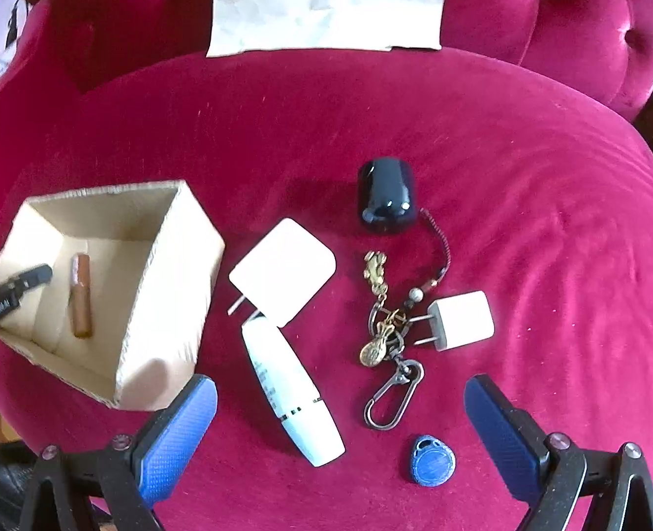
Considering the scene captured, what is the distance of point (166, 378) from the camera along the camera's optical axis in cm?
13.5

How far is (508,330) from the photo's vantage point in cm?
16.7

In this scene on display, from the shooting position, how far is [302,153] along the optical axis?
0.229 meters

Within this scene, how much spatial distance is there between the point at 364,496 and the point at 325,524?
0.031 meters

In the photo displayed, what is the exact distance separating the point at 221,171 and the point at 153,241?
7.7cm

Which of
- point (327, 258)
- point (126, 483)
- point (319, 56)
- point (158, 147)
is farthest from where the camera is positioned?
point (319, 56)

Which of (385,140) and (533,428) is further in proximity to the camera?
(385,140)

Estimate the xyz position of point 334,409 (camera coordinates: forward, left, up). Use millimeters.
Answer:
(158, -4, -81)

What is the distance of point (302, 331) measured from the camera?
17.7cm

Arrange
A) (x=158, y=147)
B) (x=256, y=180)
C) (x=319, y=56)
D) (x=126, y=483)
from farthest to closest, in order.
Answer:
(x=319, y=56)
(x=158, y=147)
(x=256, y=180)
(x=126, y=483)

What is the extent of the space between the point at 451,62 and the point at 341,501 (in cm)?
42.9

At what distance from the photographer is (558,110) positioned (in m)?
0.244

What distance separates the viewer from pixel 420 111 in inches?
9.45

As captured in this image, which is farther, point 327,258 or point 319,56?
point 319,56

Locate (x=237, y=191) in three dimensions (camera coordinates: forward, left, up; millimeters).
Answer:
(220, 68, 57)

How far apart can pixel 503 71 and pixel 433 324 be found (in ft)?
1.117

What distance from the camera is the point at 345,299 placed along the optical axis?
0.182m

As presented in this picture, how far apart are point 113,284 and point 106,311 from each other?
22mm

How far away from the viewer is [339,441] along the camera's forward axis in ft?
0.453

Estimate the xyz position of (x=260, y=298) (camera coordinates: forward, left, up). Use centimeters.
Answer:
(16.4, 3.7, -1.8)

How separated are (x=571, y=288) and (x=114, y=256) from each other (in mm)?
360

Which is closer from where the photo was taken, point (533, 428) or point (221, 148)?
point (533, 428)

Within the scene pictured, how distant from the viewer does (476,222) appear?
0.195 meters
